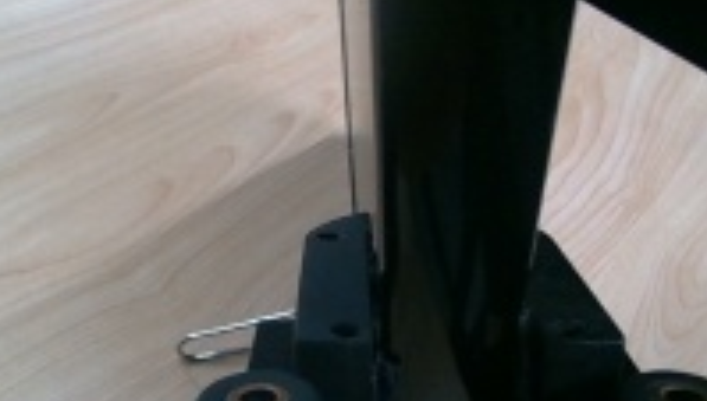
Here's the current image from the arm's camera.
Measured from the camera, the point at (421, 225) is 3 in away.
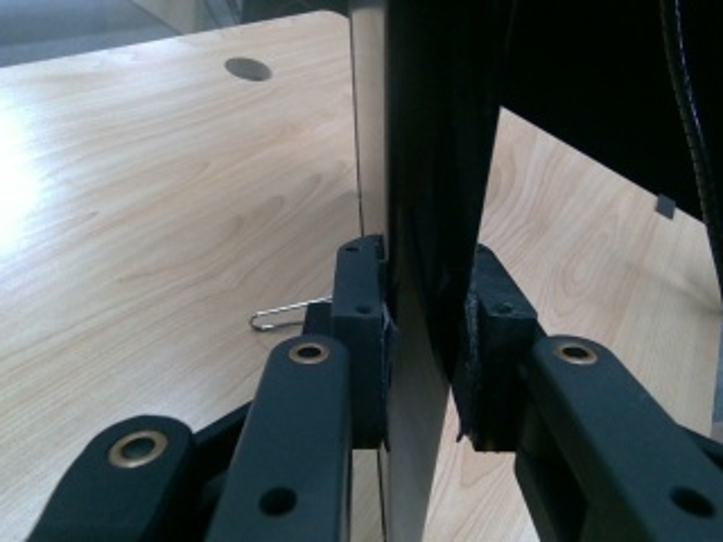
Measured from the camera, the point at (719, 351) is 17 in away.
